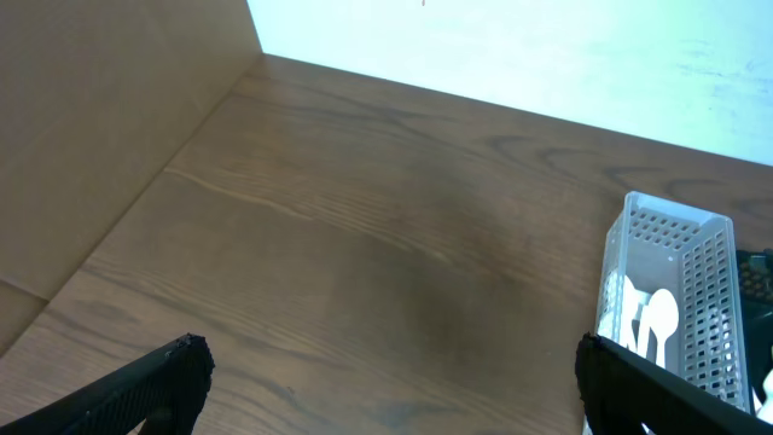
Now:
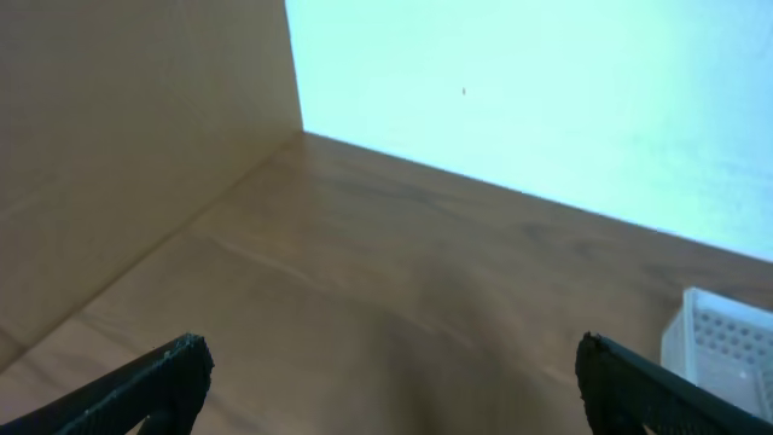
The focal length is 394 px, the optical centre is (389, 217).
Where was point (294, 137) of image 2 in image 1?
[255, 60]
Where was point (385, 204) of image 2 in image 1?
[355, 128]
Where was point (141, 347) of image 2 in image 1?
[149, 289]
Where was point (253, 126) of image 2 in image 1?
[208, 57]
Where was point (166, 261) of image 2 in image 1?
[152, 208]
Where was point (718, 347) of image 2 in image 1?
[651, 238]
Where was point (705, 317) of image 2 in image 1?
[642, 214]
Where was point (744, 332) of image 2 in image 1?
[673, 225]
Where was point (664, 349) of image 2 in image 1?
[607, 244]
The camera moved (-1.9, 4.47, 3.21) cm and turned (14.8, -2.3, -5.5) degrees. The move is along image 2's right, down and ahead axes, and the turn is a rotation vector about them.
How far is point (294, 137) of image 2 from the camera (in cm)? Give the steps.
Same point in image 1: (255, 60)
Lens distortion: small
With the camera's turn undone = (255, 60) rotated by (-14.8, 2.3, 5.5) degrees = (290, 160)
Parallax in y = 160 - 137 = 23 px
Pixels from centre = 160 - 217 = -57 px
Depth = (focal length · move down - pixels from centre · move ahead) / parallax = (394 · 4.47 - (-57) · 3.21) / 23 = (1761.18 - (-182.97)) / 23 = 1944.15 / 23 = 84.5 cm
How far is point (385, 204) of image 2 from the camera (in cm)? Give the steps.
Same point in image 1: (355, 128)
Lens distortion: small
With the camera's turn undone = (355, 128) rotated by (-14.8, 2.3, 5.5) degrees = (375, 229)
Parallax in y = 229 - 204 = 25 px
Pixels from centre = 229 - 217 = 12 px
Depth = (focal length · move down - pixels from centre · move ahead) / parallax = (394 · 4.47 - 12 · 3.21) / 25 = (1761.18 - 38.52) / 25 = 1722.66 / 25 = 68.9 cm
